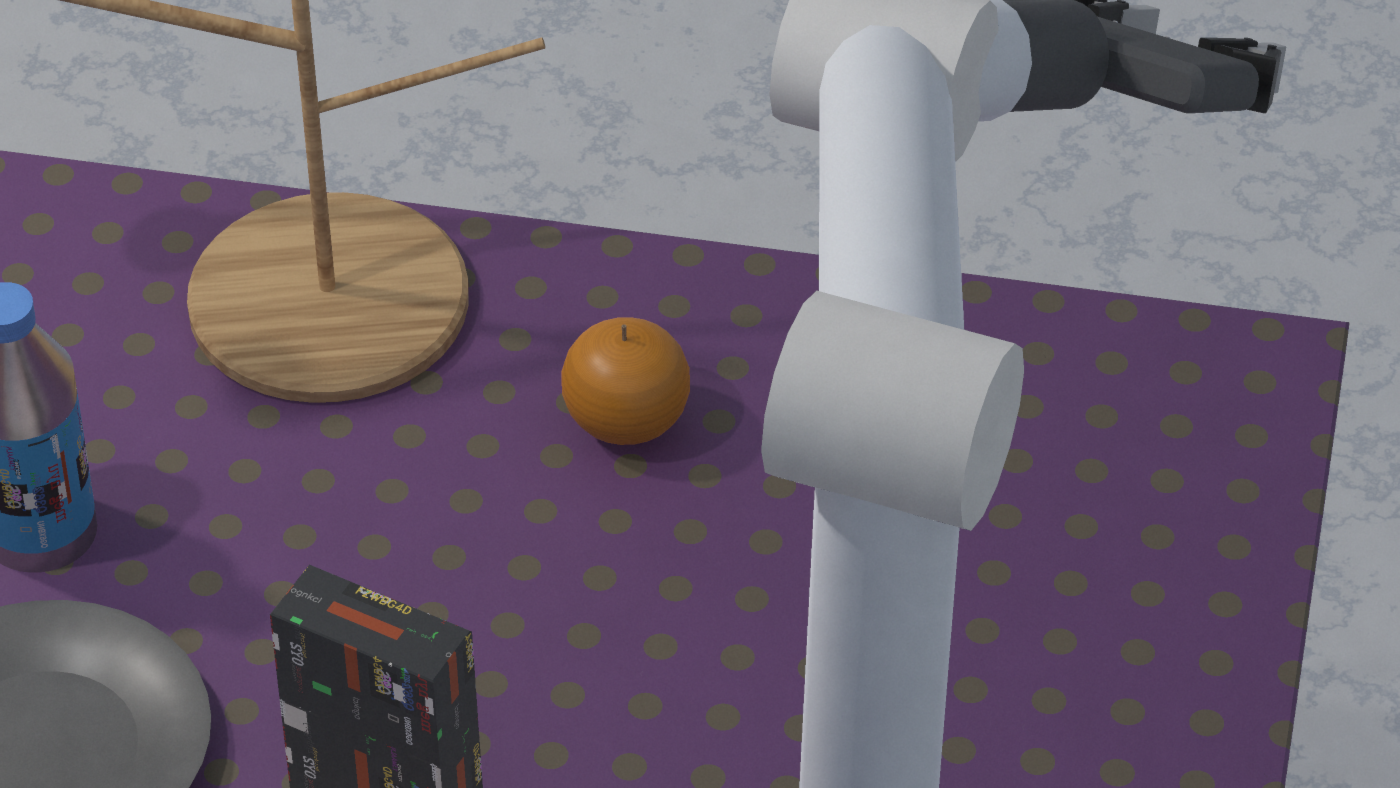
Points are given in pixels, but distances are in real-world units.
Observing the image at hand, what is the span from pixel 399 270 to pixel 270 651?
10.50 inches

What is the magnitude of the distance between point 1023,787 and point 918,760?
36.0cm

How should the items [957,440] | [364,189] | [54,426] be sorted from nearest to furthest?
[957,440], [54,426], [364,189]

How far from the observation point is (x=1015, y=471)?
101.08 inches

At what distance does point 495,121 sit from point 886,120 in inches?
61.69

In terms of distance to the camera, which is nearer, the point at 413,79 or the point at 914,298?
the point at 914,298

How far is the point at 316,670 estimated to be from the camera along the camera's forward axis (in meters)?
2.282

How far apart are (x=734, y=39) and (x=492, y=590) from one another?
1.292 metres

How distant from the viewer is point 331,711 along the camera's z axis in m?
2.299

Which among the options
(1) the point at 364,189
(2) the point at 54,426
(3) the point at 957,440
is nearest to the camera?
(3) the point at 957,440

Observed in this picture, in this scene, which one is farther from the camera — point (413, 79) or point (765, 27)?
point (765, 27)

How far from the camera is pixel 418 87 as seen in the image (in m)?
3.710

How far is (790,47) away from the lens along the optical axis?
7.325 ft

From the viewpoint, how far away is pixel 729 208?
3.616 m

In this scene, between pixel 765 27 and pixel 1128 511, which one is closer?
pixel 1128 511

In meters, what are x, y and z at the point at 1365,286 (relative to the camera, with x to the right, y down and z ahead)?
(0.486, -0.079, 3.552)

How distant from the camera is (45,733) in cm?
244.6

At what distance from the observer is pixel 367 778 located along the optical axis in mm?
2323

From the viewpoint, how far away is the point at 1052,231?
141.53 inches

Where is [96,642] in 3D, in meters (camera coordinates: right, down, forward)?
(-0.308, 0.127, 2.477)

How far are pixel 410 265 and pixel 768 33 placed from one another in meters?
1.128

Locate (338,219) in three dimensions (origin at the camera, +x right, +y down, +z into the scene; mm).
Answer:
(-200, -96, 2684)

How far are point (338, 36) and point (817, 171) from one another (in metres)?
0.398
